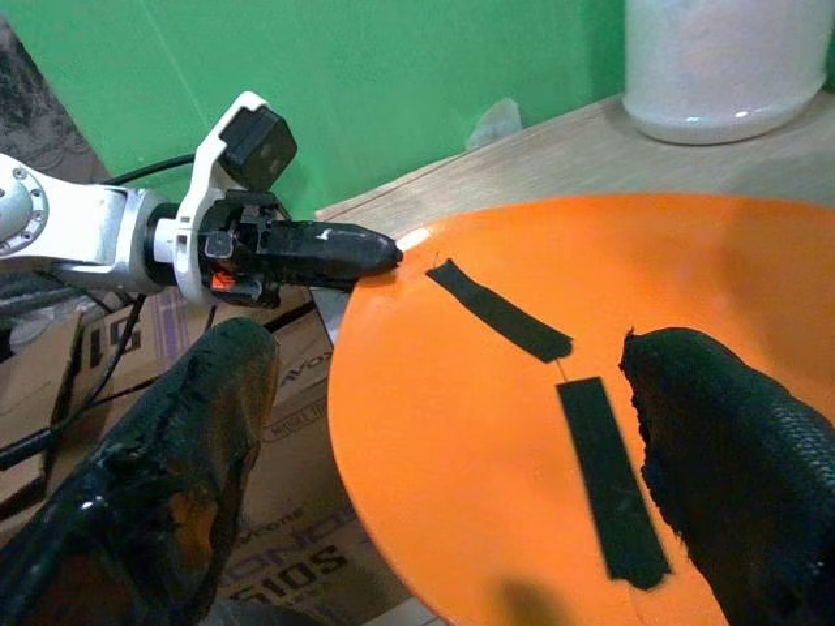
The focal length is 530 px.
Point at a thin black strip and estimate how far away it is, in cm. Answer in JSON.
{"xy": [633, 551], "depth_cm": 16.0}
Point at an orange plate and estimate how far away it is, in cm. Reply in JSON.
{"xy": [457, 457], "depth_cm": 20.3}
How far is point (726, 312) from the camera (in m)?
0.224
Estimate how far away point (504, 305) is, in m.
0.262
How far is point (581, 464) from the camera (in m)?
0.189
